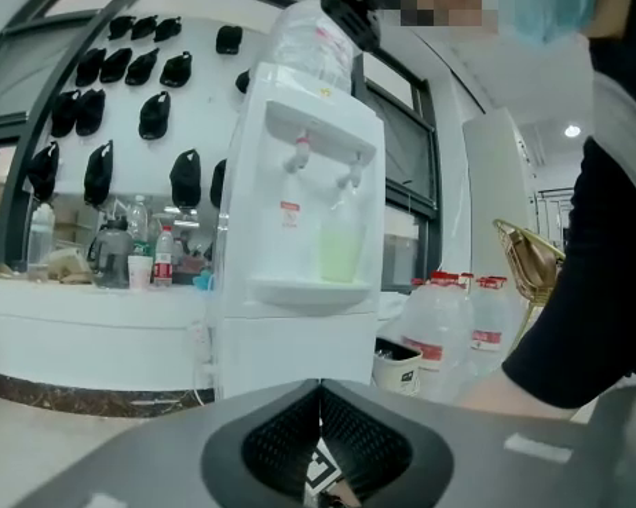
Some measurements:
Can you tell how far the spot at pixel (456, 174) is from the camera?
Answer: 147.4 cm
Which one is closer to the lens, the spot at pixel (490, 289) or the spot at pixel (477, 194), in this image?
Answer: the spot at pixel (490, 289)
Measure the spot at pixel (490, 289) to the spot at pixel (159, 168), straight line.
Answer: 167.9 cm
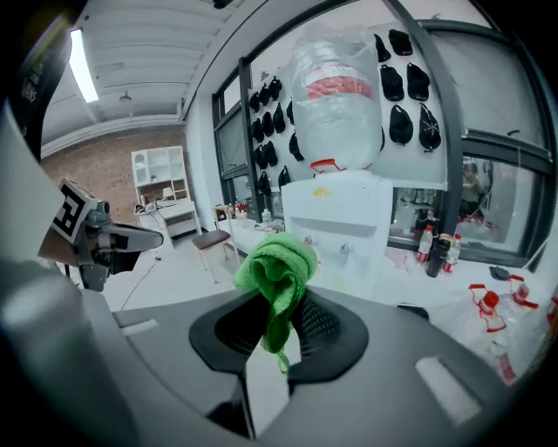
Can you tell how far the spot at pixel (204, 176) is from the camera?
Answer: 182.5 cm
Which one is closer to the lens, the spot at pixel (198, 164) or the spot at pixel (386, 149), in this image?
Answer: the spot at pixel (386, 149)
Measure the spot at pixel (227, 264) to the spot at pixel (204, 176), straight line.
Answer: 139.5 cm
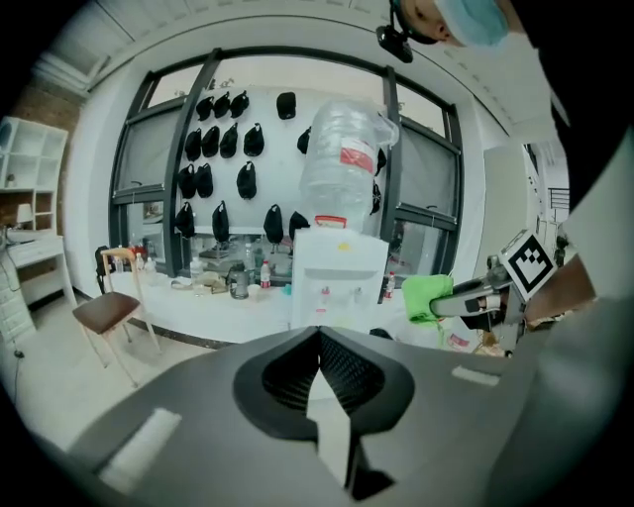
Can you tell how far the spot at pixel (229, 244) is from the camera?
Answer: 103.5 cm
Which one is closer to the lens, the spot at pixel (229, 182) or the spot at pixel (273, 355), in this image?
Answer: the spot at pixel (273, 355)
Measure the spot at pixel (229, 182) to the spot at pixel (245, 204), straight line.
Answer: 20.5 cm
